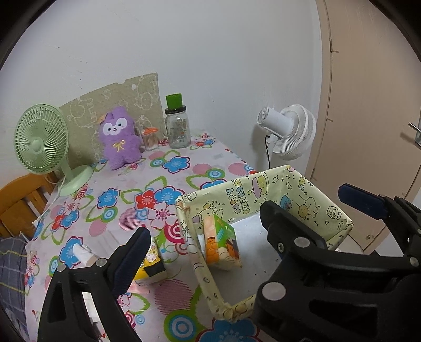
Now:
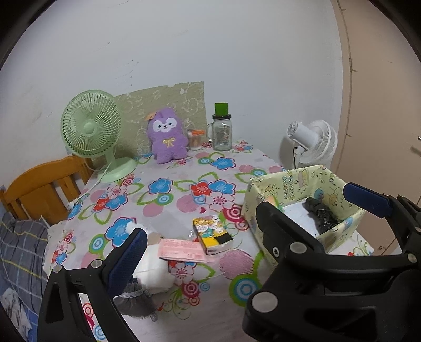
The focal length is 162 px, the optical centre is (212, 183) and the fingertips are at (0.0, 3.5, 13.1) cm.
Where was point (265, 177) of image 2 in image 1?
[200, 193]
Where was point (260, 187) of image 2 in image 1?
[193, 207]
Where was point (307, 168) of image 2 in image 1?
[266, 172]
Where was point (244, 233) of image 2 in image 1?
[184, 258]
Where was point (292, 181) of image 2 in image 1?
[243, 193]
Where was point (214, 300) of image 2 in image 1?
[149, 335]
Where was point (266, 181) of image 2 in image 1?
[201, 198]
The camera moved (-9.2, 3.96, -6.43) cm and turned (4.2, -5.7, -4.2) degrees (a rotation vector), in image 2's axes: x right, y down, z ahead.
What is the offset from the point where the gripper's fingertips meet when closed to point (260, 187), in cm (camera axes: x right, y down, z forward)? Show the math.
Same point in image 1: (193, 207)
Lens distortion: small
With the camera's turn undone = (193, 207) rotated by (-4.2, 5.7, 4.2) degrees = (207, 218)
Disparity in x = 207 - 260 = -53 px
Pixels from centre = 207 - 212 = -5 px
Depth = (focal length * move right - pixels from centre * move ahead) / disparity = (162 * (-9.2) - (-5) * (-6.43)) / (-53) = (-1490.4 - 32.15) / (-53) = -1522.55 / (-53) = 28.7 cm
Right of the camera ≈ 8.8 cm
Down from the camera ≈ 0.6 cm
Offset = (right, down, depth) - fingertips = (8.8, 0.6, 28.7) - (0.0, 3.5, 13.1) = (8.8, -2.9, 15.6) cm
If I closed now, would that point be between the fingertips? no
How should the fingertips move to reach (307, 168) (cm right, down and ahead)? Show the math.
Same point in image 1: (266, 172)
Lens distortion: too large to triangulate
Depth ≈ 29.7 cm
Right of the camera ≈ 20.1 cm
Down from the camera ≈ -3.3 cm
Offset = (right, down, depth) - fingertips = (20.1, -3.3, 29.7) - (0.0, 3.5, 13.1) = (20.1, -6.8, 16.6) cm
If I closed now, would that point be between the fingertips? no
